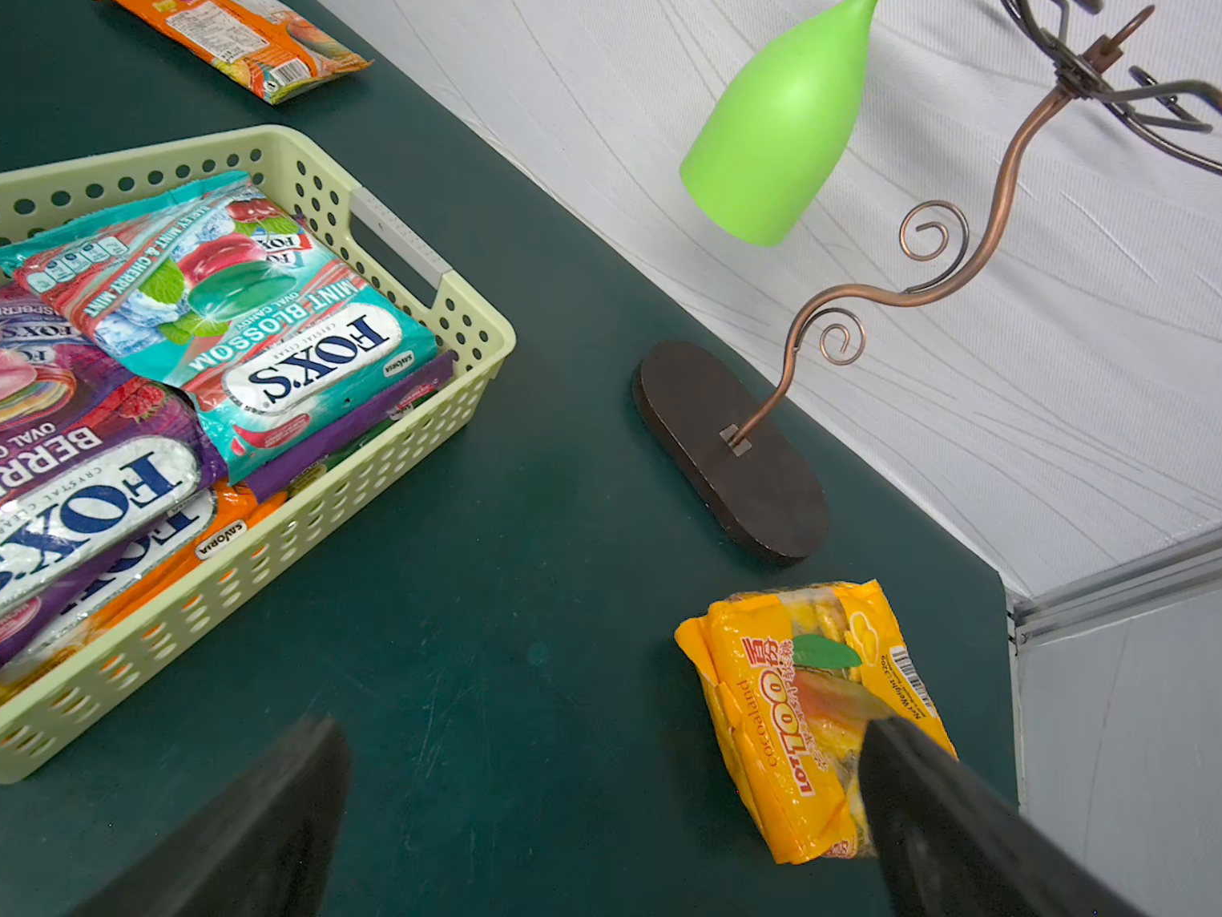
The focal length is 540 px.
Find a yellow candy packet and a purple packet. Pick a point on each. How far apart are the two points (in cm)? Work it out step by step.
Yellow candy packet: at (795, 707), depth ~ 33.4 cm
Purple packet: at (394, 400), depth ~ 33.7 cm
Gap in the image plane ~ 30.6 cm
Depth gap = 33.7 - 33.4 = 0.3 cm
Straight-line distance = sqrt(gap in the image plane**2 + depth gap**2) = sqrt(30.6**2 + 0.3**2) = 30.6 cm
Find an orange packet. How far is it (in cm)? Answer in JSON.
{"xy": [212, 12], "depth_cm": 48.6}
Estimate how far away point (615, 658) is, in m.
0.35
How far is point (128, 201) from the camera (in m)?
0.30
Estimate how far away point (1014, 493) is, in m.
0.55
